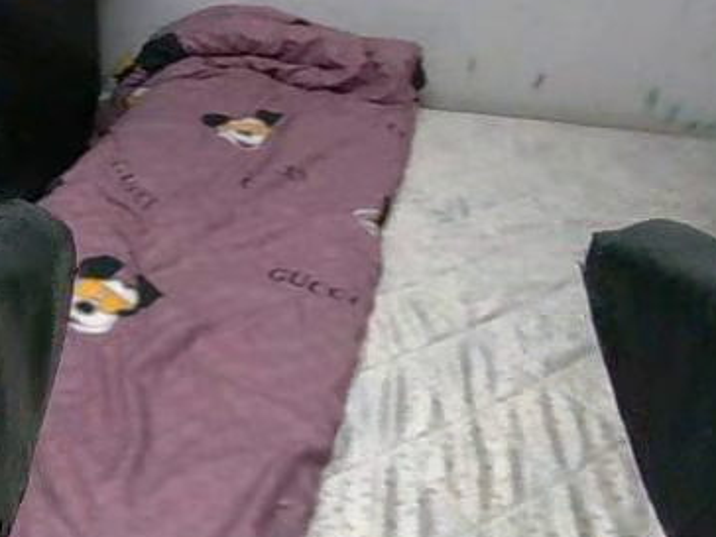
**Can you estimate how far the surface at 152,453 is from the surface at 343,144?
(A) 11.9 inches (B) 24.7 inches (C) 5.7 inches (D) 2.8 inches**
B

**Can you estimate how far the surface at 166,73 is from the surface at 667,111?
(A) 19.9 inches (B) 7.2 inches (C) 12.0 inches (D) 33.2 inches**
D

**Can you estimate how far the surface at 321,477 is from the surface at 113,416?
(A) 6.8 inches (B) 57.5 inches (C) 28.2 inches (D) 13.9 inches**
A

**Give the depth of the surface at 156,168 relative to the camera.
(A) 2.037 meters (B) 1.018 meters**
B

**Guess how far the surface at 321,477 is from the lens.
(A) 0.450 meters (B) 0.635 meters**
B

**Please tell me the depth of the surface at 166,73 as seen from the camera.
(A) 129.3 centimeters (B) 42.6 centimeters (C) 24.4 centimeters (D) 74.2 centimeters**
A

